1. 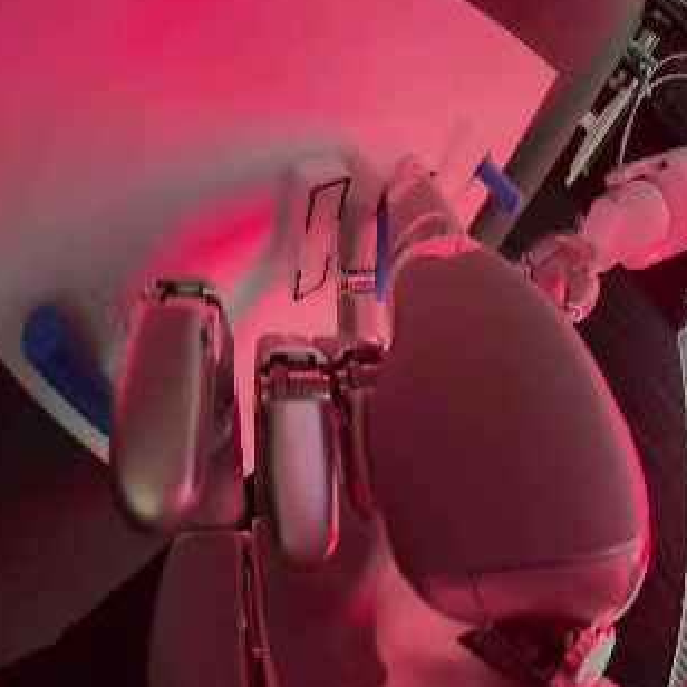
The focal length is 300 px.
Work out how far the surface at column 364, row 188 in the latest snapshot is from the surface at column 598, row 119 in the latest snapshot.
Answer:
roughly 163 centimeters
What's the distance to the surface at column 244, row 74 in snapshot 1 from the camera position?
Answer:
roughly 7 centimeters
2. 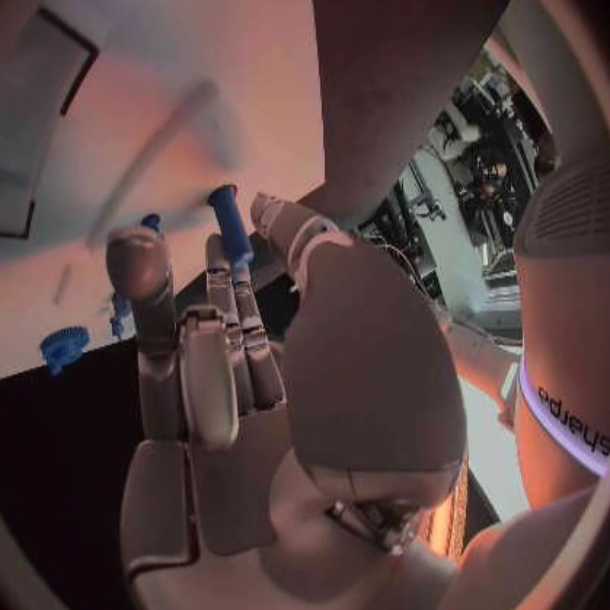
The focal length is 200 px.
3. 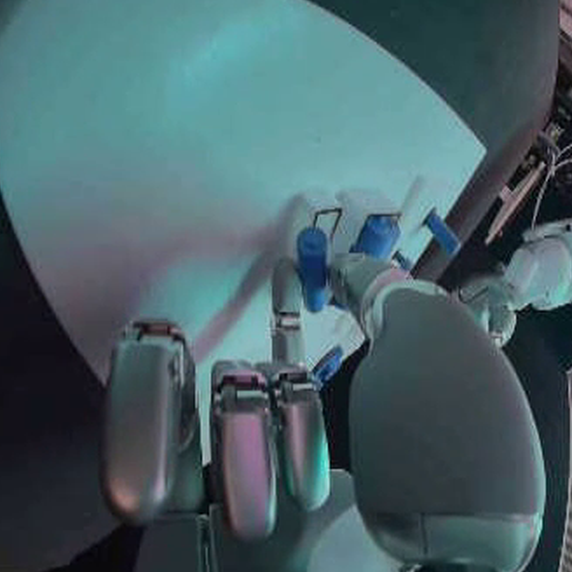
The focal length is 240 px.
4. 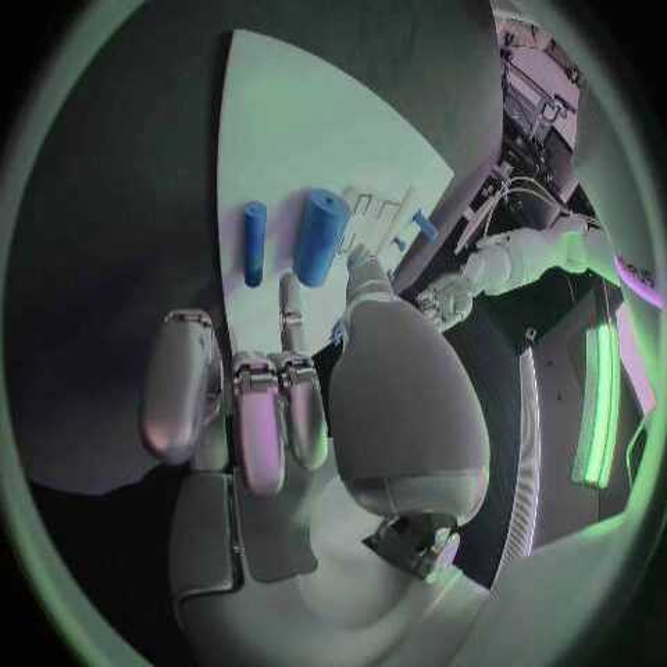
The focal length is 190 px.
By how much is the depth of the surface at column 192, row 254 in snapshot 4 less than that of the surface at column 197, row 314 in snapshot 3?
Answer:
3 centimeters
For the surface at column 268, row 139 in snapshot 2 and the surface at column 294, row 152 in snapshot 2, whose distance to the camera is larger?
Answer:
the surface at column 294, row 152 in snapshot 2
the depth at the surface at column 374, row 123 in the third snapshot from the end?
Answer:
roughly 15 centimeters
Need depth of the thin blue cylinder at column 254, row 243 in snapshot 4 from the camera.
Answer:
roughly 10 centimeters
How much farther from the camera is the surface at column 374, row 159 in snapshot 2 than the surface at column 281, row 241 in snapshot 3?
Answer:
10 centimeters
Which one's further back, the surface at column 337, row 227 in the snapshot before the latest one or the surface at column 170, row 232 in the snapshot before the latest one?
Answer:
the surface at column 337, row 227 in the snapshot before the latest one
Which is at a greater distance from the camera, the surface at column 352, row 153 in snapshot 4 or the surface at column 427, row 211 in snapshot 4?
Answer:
the surface at column 427, row 211 in snapshot 4
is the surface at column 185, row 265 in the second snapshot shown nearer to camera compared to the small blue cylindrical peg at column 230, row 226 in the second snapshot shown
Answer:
no
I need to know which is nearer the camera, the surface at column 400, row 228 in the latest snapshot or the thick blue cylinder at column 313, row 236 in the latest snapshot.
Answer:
the thick blue cylinder at column 313, row 236 in the latest snapshot
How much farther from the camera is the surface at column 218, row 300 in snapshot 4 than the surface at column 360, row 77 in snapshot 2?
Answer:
4 centimeters
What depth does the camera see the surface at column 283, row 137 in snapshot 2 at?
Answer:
roughly 11 centimeters
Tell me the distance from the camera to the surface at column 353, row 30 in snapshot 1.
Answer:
roughly 8 centimeters
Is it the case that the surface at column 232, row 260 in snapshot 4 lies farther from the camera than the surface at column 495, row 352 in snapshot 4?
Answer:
no
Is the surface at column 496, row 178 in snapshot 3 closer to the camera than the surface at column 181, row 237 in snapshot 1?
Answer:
no
